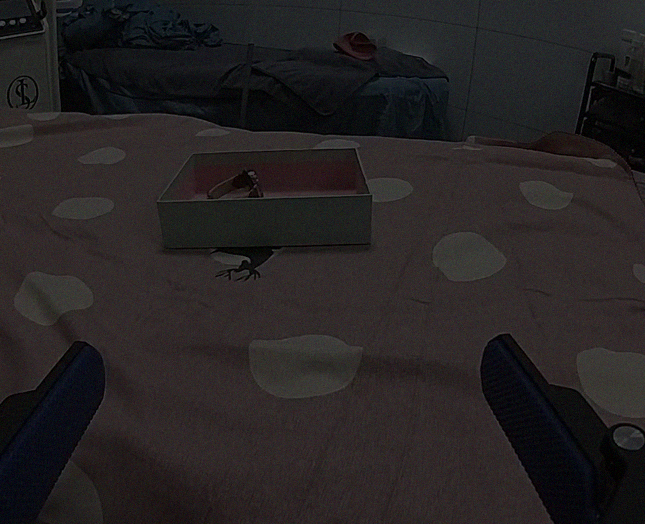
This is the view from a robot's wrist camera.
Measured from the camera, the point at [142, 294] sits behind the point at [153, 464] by 145 millimetres.
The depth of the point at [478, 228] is 444 millimetres.
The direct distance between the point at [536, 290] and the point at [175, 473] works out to 294 millimetres.
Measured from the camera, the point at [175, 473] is 206 millimetres away.
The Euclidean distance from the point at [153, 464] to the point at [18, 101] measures 1637 millimetres.
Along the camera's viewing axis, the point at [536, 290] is 353 millimetres out.
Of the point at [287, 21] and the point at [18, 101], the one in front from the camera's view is the point at [18, 101].
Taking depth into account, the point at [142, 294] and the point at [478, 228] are 313 millimetres apart.
